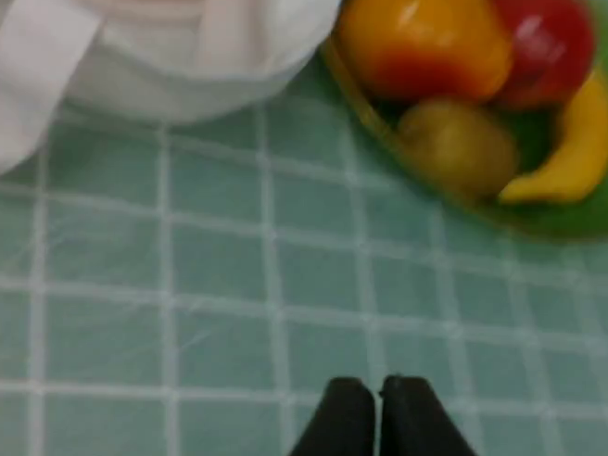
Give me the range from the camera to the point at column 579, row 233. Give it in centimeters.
44.1

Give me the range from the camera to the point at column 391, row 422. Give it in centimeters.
10.3

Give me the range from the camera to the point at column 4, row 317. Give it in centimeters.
30.5

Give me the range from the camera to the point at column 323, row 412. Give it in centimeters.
10.1

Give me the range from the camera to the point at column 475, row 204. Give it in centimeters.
41.1

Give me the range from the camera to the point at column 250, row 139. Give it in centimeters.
39.9

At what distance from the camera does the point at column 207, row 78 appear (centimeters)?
28.0

